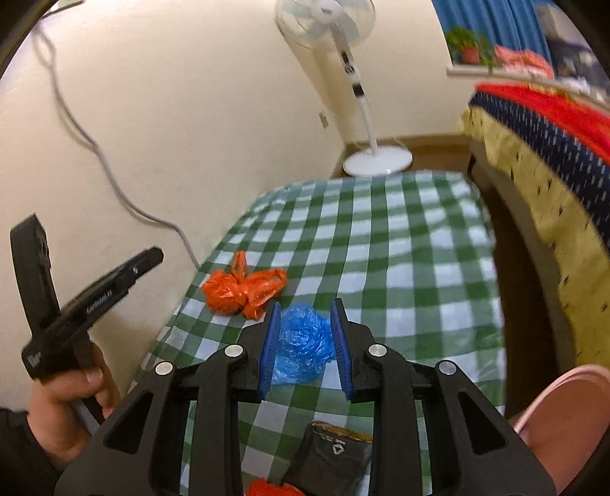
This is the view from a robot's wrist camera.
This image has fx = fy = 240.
- the orange plastic bag at (242, 288) camera distance: 302 millimeters
- distance from pixel (458, 254) to pixel (281, 90): 805 millimeters
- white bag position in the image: not in the image
